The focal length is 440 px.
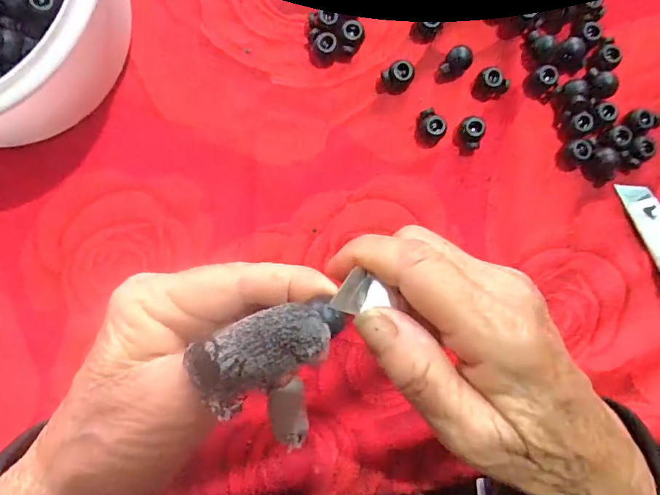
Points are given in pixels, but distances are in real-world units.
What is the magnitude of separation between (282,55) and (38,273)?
0.20m

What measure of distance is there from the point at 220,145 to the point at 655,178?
26.6 centimetres

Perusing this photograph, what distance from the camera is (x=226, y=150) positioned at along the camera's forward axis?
0.26m

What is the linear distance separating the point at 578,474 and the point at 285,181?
0.20m

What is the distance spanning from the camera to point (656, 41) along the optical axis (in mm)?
277

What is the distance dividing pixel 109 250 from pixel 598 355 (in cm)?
29.4

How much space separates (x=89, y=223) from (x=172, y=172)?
0.06 meters

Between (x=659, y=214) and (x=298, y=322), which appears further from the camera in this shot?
(x=659, y=214)

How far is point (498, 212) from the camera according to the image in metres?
0.27

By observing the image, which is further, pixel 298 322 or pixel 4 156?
pixel 4 156

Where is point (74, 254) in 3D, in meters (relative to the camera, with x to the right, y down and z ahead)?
(-0.150, 0.004, 0.258)

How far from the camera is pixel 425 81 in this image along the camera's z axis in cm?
27.2

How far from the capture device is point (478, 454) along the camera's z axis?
145 mm

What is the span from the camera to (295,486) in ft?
0.81

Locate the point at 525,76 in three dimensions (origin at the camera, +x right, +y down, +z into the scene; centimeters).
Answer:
(11.9, -10.4, 26.7)

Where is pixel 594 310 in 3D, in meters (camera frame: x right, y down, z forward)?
(0.156, 0.037, 0.258)

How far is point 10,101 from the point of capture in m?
0.19

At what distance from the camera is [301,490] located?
0.813 ft

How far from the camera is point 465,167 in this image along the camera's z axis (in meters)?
0.27

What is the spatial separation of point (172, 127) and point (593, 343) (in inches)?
10.99

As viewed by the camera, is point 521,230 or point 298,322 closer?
point 298,322
